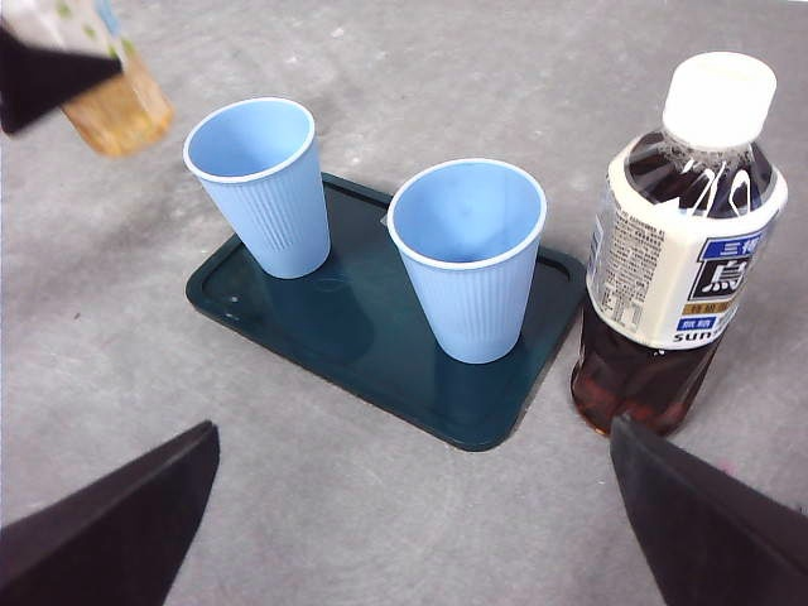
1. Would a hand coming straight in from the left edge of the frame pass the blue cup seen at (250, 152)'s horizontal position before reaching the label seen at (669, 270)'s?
yes
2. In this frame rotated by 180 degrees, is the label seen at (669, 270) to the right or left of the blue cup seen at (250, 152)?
left
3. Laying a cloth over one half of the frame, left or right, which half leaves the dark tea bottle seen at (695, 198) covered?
right
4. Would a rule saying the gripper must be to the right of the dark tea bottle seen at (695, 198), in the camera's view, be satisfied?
no
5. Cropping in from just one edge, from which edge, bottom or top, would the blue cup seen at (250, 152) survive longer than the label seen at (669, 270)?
bottom
